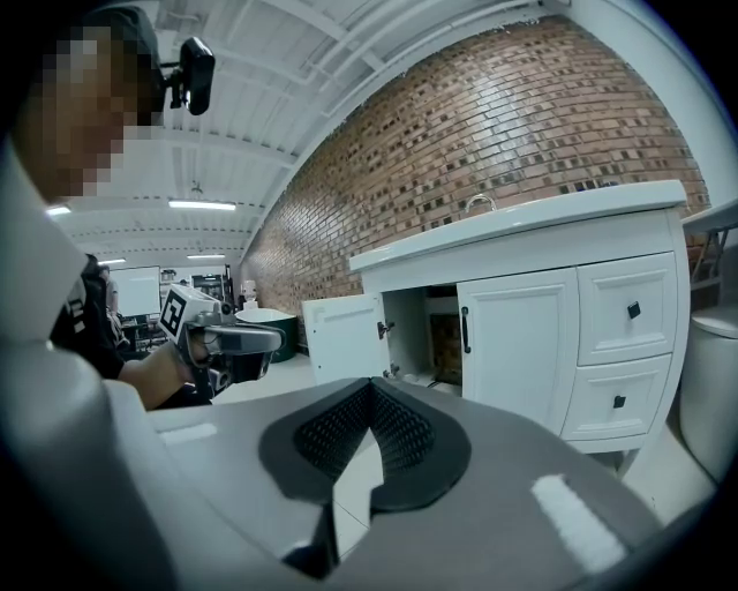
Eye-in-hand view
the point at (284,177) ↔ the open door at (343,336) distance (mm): 3283
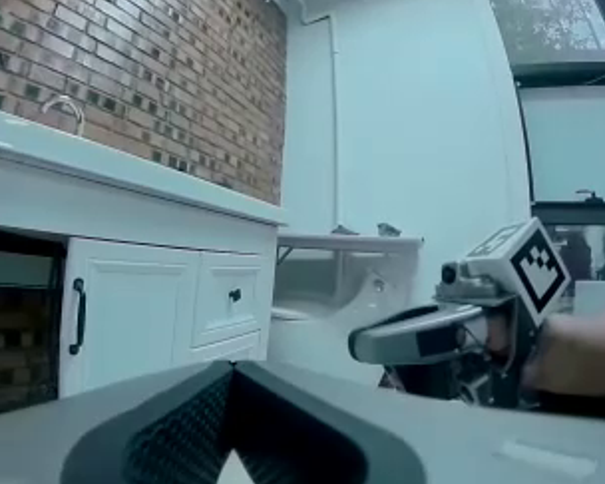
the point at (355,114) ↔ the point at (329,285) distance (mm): 1176
